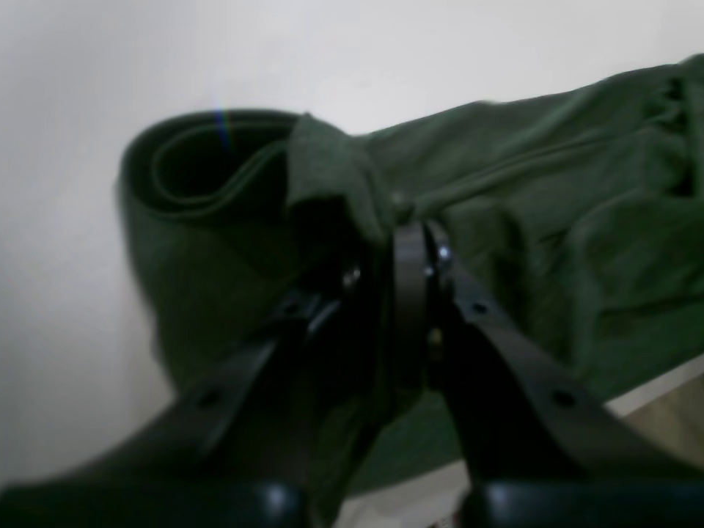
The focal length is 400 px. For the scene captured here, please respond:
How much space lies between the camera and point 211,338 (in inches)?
7.09

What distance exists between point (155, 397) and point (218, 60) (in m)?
0.173

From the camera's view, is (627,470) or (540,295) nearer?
(627,470)

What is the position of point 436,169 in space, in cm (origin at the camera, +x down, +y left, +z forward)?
(-5.1, -4.7, 21.4)

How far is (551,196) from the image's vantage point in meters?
0.208

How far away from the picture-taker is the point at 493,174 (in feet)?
0.686

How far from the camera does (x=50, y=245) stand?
0.624 ft

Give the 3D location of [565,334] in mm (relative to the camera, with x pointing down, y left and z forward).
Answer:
(35, -108, 191)

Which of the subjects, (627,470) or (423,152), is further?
(423,152)

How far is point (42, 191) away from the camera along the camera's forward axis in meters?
0.197

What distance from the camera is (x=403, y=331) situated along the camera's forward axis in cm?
9.7

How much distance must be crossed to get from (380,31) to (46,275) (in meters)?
0.219

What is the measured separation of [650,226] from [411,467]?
0.603ft

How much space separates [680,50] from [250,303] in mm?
365

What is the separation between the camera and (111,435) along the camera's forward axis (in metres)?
0.182

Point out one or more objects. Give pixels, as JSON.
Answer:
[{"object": "hem", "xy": [207, 157]}]

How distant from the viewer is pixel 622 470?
46 mm
